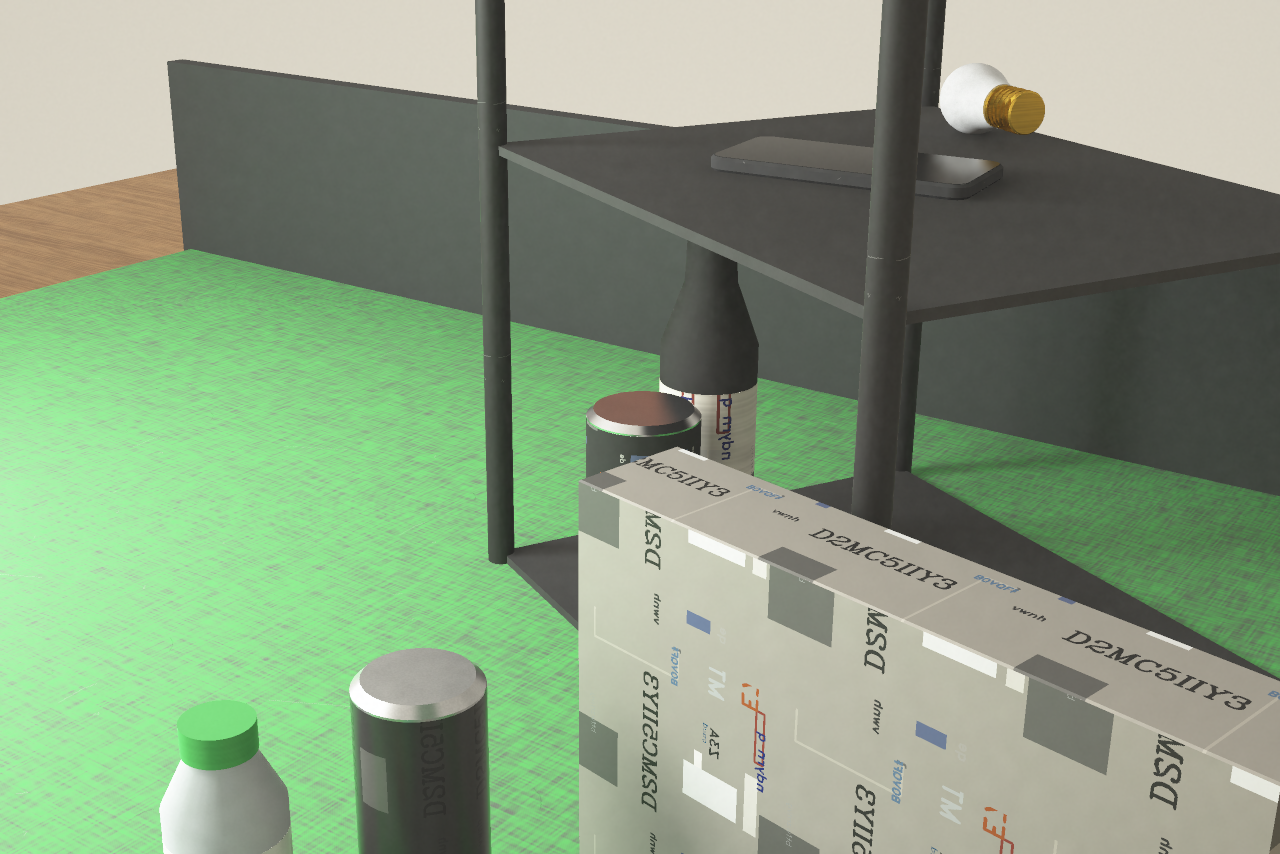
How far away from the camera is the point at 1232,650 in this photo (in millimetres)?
948

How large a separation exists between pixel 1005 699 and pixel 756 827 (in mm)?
146

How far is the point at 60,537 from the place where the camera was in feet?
3.526

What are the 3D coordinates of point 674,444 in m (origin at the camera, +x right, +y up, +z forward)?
(0.019, -0.010, 0.922)

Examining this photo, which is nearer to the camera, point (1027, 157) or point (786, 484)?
point (1027, 157)

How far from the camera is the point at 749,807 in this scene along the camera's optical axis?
2.104ft

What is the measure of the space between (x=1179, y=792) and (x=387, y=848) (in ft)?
0.992

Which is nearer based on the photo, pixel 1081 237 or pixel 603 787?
pixel 603 787

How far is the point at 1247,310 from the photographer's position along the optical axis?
1136 millimetres

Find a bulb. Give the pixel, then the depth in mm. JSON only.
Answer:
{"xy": [989, 102], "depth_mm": 961}

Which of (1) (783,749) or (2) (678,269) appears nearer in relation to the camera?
(1) (783,749)

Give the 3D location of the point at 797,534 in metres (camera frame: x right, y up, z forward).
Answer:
(0.059, -0.041, 0.623)

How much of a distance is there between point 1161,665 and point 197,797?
35.5cm

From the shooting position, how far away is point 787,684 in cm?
60.9

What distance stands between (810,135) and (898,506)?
0.899ft

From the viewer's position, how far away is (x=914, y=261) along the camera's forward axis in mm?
721

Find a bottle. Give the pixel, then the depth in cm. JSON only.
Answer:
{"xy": [224, 787], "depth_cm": 62.8}

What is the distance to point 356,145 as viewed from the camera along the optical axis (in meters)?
1.577

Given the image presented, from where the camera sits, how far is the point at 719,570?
2.038 ft
